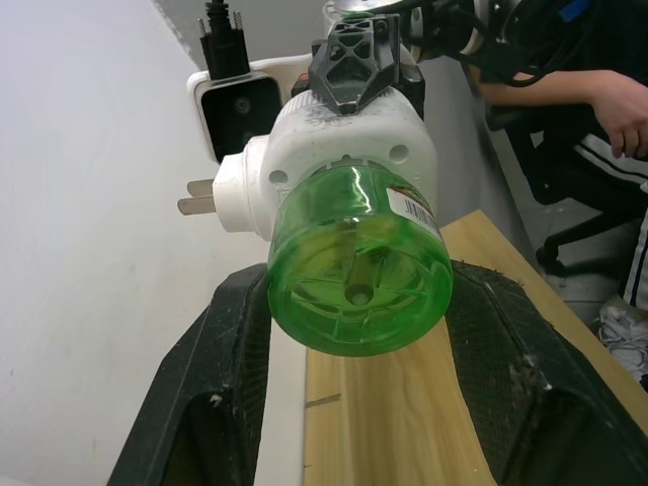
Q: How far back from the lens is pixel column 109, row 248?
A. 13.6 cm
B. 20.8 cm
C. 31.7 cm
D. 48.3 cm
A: C.
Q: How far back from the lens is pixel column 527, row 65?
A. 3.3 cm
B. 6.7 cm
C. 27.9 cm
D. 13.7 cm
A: C.
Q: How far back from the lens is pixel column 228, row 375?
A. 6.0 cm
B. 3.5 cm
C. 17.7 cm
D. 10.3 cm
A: A.
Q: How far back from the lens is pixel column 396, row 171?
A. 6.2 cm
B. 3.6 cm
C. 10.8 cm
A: C.
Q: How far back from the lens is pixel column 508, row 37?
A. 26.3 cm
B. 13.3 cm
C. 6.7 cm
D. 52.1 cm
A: A.
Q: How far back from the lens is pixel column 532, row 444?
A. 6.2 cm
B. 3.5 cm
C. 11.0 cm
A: A.
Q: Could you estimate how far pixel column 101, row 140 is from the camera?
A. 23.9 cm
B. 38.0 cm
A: B.
